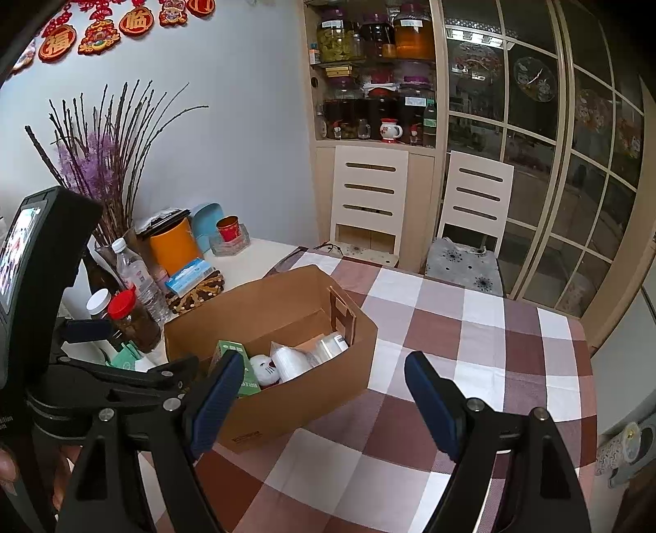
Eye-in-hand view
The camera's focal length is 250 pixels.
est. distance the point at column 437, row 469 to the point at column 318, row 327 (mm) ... 312
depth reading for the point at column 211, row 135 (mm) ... 678
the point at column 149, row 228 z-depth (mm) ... 526
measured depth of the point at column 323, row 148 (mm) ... 1166
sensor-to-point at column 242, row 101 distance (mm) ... 725
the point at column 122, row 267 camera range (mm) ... 397
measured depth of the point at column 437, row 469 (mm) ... 256
